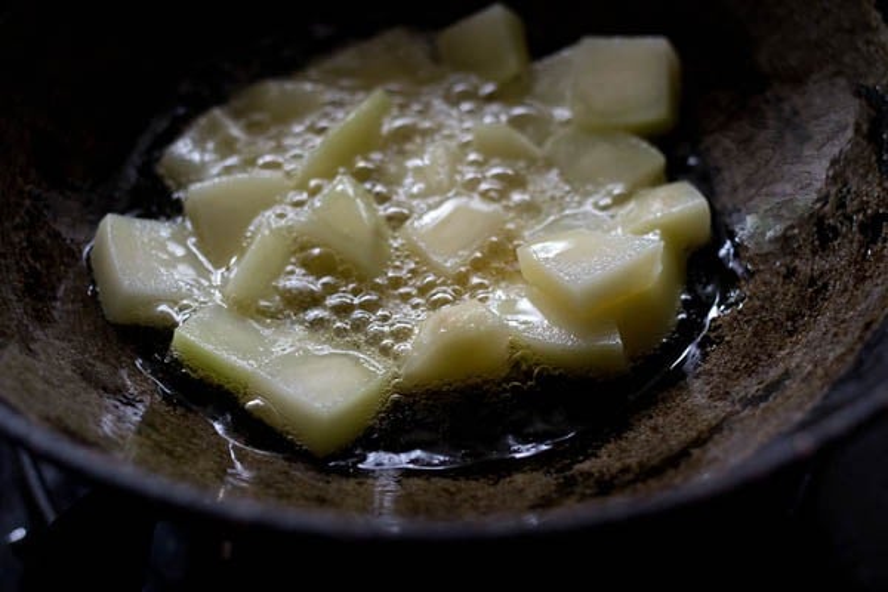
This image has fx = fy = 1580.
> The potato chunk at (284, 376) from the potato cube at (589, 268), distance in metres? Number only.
0.074
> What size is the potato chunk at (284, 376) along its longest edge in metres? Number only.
0.049
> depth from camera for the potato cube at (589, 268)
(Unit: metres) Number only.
0.361
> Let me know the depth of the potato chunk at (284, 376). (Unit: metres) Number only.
0.356
